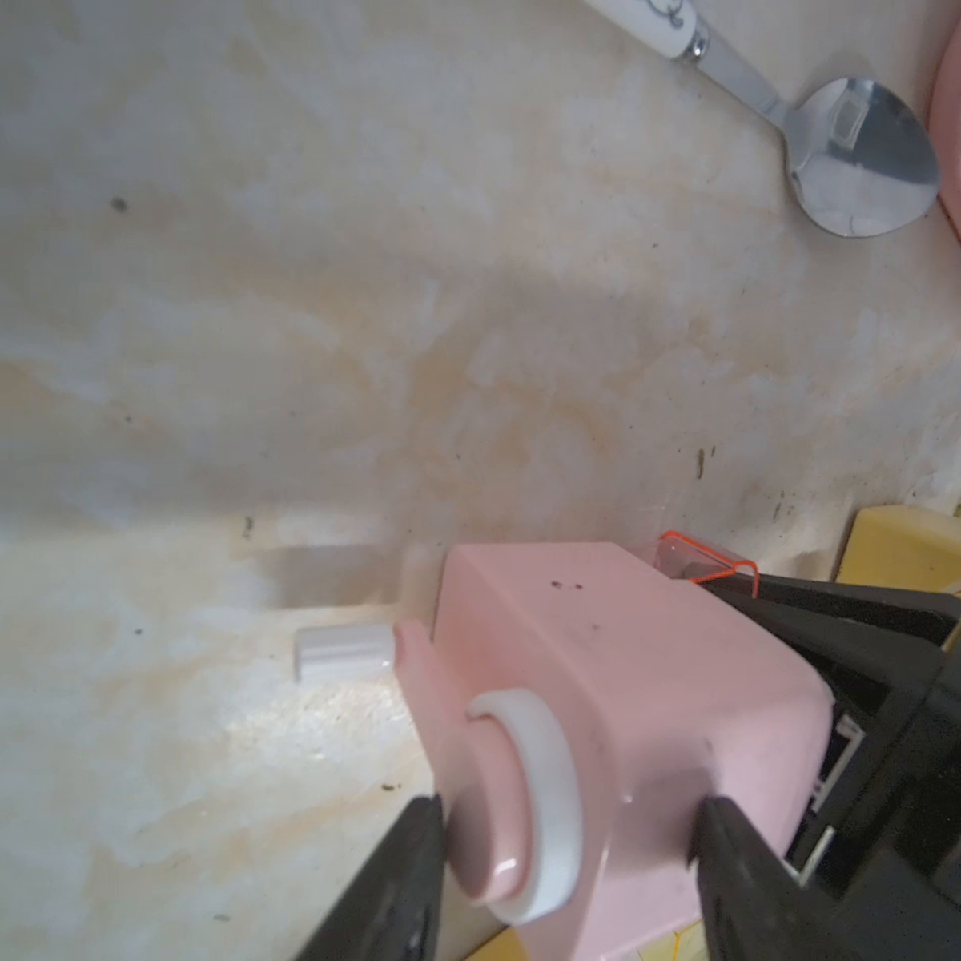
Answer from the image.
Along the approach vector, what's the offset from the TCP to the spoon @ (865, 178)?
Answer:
11.7 centimetres
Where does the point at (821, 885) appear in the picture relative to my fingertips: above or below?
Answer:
below
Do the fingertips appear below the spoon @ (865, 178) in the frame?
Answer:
yes
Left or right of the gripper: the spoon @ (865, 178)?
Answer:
right
